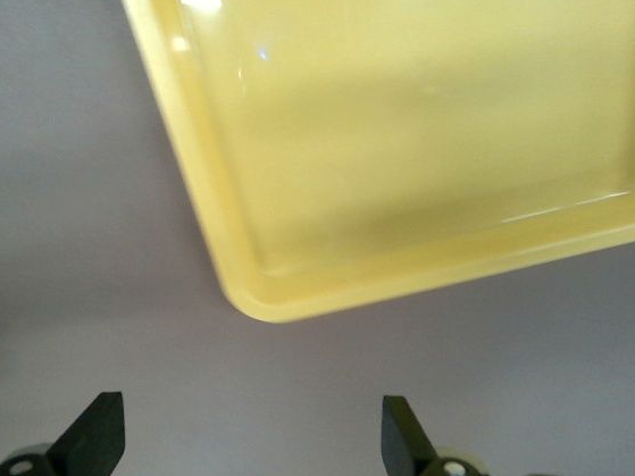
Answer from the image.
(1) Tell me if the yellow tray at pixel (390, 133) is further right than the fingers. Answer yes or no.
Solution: Yes.
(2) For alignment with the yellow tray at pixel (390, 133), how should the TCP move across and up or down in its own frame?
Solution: Right 3.3 inches, then up 4.7 inches.
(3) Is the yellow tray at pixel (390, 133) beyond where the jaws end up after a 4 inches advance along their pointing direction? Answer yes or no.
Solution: Yes.
